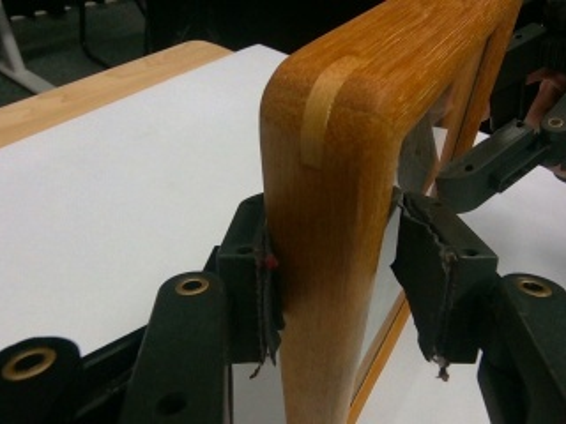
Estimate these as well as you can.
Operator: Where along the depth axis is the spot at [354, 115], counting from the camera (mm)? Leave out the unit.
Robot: 59
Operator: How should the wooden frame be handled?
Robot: Grip its edge firmly but gently.
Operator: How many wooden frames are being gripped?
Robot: One wooden frame is being gripped.
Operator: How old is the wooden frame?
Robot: I can't tell its age from the photo.
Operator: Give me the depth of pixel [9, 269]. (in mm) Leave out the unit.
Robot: 236
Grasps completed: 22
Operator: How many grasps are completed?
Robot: 22 grasps
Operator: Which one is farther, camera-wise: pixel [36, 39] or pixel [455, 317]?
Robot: pixel [36, 39]
